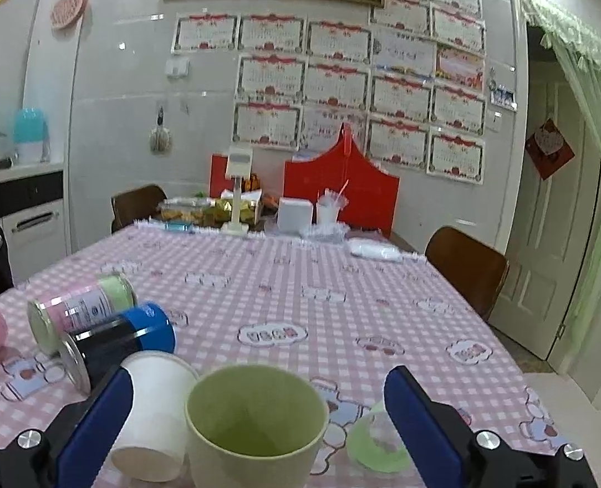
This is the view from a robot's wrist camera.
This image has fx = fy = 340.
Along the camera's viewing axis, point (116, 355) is 275mm out.
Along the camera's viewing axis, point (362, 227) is 1231mm out.
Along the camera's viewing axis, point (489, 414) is 324mm out.
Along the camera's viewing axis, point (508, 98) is 1292mm out.
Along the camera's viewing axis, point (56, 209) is 1355mm out.
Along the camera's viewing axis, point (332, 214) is 1044mm out.
